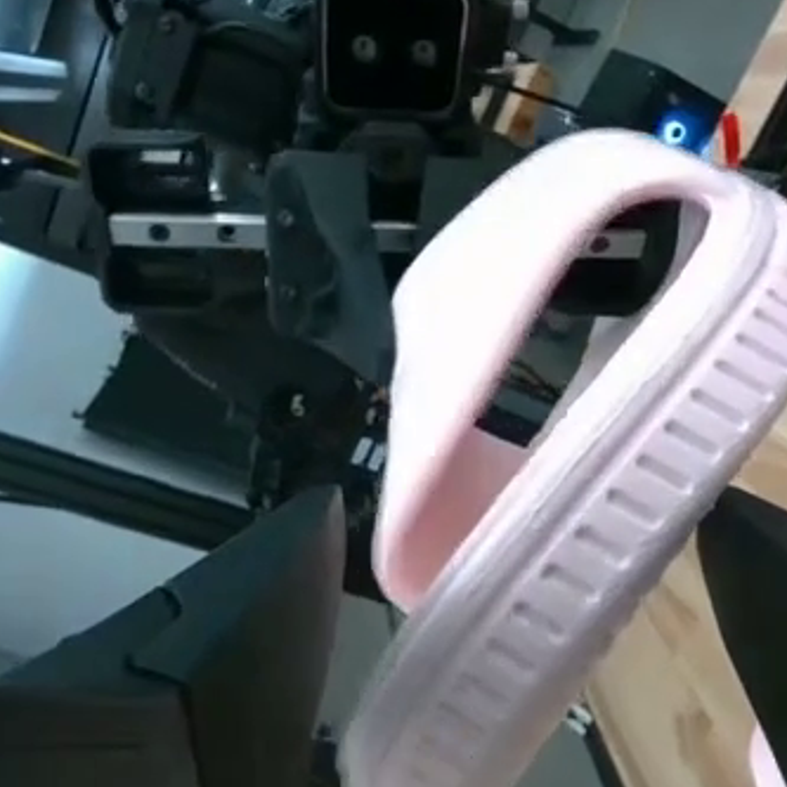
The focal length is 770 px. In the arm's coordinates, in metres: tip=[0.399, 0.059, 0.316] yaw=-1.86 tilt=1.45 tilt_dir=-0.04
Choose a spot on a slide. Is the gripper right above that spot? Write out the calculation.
Slide: at (592, 440)
Going straight down, the gripper lands: right of the picture
Offset right in the picture: about 0.019 m (measured parallel to the ground, though from here the point appears left of the landing spot)
Offset up in the picture: about -0.005 m
Picture right, in the arm's axes = (cos(yaw), sin(yaw)) = (cos(-1.86), sin(-1.86)) = (-0.285, -0.958)
Picture up, in the arm's axes = (-sin(yaw), cos(yaw)) = (0.958, -0.285)
Move = offset right * picture right + offset up * picture up = 0.019 * (-0.285, -0.958) + (-0.005) * (0.958, -0.285) = (-0.010, -0.017) m
New position = tip + move = (0.399, 0.059) + (-0.010, -0.017) = (0.389, 0.042) m
Distance to move = sqrt((-0.010)^2 + (-0.017)^2) = 0.01972 m
Lined up (within 0.02 m)? 0.01972 < 0.02, so yes
